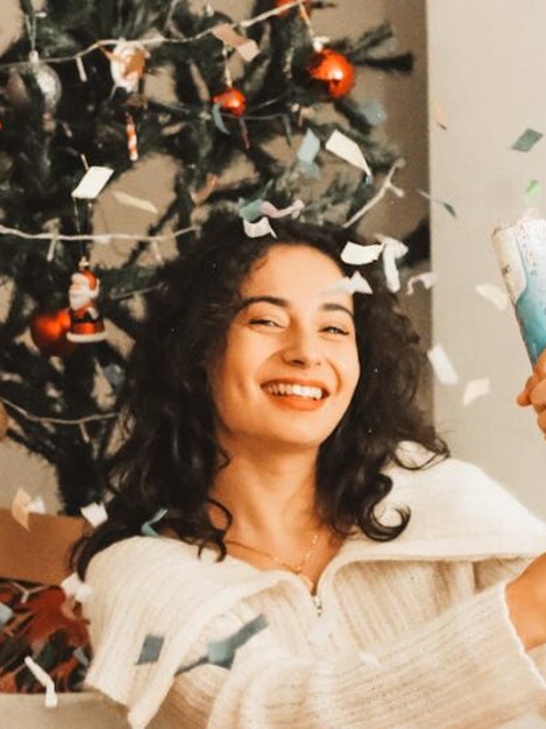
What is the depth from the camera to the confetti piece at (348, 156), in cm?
186.8
